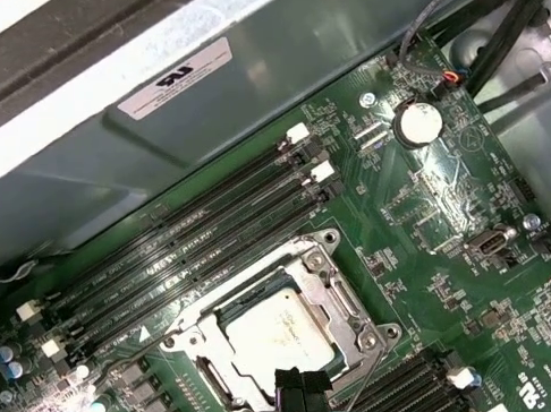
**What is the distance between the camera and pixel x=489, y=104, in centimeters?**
23.3

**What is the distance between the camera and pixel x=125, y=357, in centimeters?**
21.8

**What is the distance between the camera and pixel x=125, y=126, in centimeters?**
11.6

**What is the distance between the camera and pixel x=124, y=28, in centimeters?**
7.1

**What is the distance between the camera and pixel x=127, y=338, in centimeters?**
21.8

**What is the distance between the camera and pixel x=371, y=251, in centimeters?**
22.0

